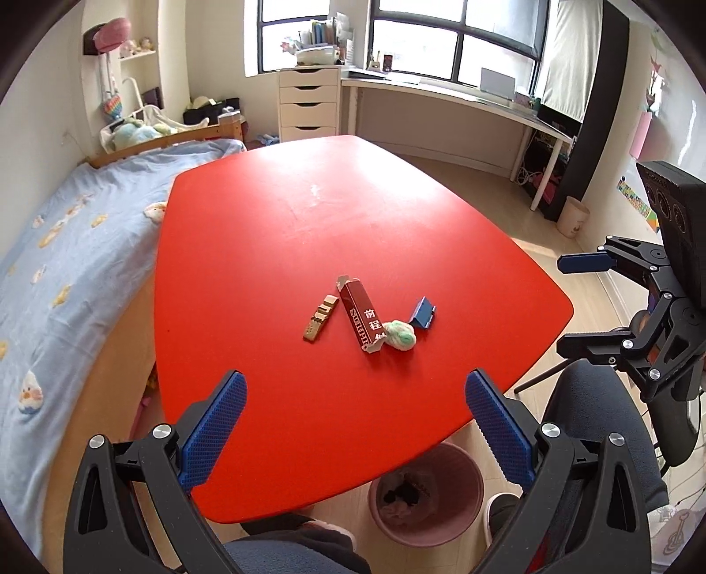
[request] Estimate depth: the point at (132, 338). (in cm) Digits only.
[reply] 45.9
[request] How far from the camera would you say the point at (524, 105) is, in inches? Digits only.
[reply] 52.4
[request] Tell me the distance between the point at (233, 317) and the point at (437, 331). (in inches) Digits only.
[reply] 8.4
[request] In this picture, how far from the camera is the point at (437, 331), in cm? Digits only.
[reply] 27.0
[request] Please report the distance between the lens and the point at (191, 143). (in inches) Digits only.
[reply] 29.9
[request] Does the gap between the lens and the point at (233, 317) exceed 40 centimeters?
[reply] no
